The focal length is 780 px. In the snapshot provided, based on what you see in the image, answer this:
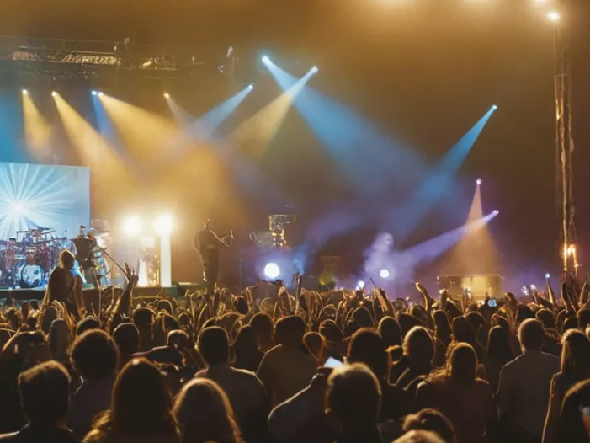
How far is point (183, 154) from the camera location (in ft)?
72.3

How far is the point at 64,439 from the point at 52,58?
18.0 metres

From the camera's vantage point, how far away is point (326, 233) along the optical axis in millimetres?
22902

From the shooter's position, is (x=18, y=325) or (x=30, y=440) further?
(x=18, y=325)

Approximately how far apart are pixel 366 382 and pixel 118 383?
0.90m

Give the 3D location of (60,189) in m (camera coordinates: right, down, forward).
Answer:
(-6.05, -0.83, 19.78)

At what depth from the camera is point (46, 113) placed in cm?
2050

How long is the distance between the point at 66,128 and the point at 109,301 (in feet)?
42.0

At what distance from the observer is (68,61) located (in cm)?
1948

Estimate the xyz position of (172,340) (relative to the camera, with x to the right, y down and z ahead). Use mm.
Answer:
(-779, 759, 4968)

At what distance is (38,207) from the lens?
19408 mm

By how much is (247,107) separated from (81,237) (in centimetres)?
799

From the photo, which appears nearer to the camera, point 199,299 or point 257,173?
point 199,299

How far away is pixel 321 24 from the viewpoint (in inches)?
763

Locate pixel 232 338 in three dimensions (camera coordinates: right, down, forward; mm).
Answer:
(-498, 932, 6228)

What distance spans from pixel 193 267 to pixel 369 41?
7.68 metres

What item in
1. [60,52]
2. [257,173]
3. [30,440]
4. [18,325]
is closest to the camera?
[30,440]

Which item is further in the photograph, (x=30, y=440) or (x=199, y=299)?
(x=199, y=299)

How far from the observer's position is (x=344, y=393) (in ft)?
8.50

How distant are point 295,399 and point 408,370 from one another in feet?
3.39

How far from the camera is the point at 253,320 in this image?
17.5 feet

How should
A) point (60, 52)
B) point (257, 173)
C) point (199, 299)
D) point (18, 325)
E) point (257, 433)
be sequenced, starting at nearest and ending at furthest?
point (257, 433) < point (18, 325) < point (199, 299) < point (60, 52) < point (257, 173)

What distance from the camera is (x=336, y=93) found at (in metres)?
22.2
